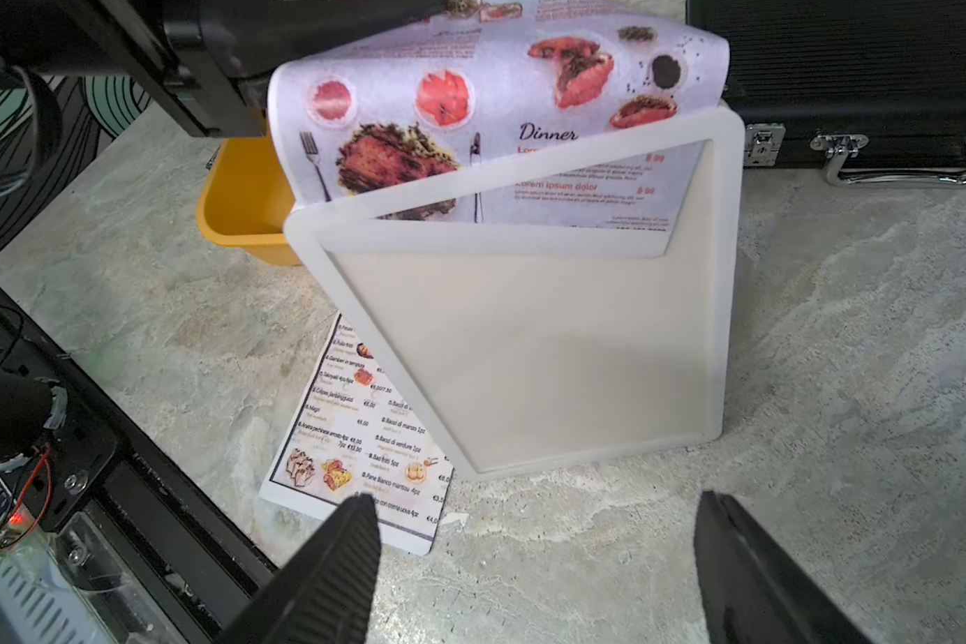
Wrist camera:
In this picture, the DIM SUM INN menu at (357, 443) is left of the gripper or right?

left

In this picture, the milky-white menu holder at (553, 353) is left of the gripper or right?

right

In this picture, the case at (944, 47) is left of the gripper or right?

right

How far is the case at (944, 47) from where the picture was taken?

~32.8 cm

you need to point at the case at (944, 47) - up or down in your camera picture?

up

what is distance of the milky-white menu holder at (553, 353) to the camera

~22.5 cm

tcp to the DIM SUM INN menu at (357, 443) along the approach axis, how far

~18.5 cm

